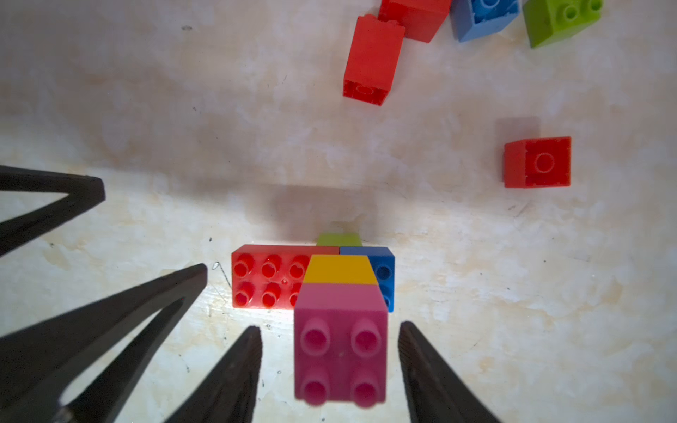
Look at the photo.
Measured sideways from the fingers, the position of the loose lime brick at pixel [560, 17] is 0.153 m to the right.
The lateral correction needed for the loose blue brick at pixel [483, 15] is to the right.
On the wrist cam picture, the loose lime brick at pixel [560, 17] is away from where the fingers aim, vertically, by 0.121 m up.
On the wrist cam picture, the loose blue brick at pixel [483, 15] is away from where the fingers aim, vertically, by 0.123 m up.
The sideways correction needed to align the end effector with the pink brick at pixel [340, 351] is 0.003 m to the right.
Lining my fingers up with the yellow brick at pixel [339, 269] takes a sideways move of 0.004 m to the right.
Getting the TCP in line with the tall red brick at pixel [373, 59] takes 0.027 m to the right and 0.097 m up.
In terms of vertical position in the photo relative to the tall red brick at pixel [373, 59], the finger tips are further down.
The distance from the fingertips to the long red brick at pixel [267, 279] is 0.057 m.
